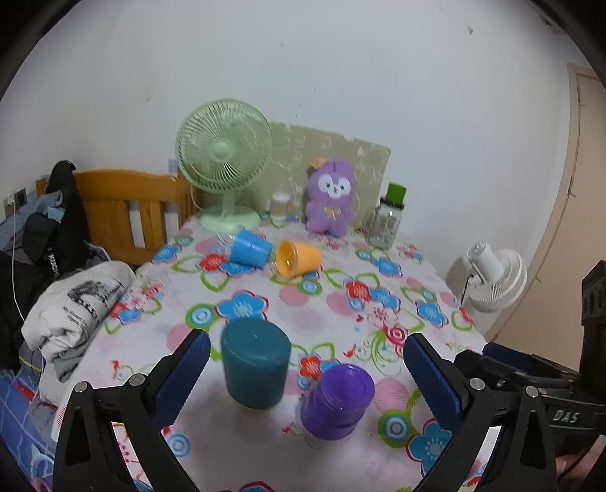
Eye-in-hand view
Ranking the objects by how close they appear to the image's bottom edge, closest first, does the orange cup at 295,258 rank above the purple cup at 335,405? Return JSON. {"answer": "no"}
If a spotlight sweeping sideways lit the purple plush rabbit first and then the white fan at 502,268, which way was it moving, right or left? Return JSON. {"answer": "right"}
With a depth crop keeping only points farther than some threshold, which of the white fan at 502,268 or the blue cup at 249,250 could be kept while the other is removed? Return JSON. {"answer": "the white fan"}
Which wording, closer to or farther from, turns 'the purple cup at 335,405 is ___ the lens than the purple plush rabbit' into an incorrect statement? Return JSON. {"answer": "farther from"}
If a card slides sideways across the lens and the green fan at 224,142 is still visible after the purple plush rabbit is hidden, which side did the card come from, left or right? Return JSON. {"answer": "right"}
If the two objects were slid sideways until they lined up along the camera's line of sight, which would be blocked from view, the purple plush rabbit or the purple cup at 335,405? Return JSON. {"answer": "the purple plush rabbit"}
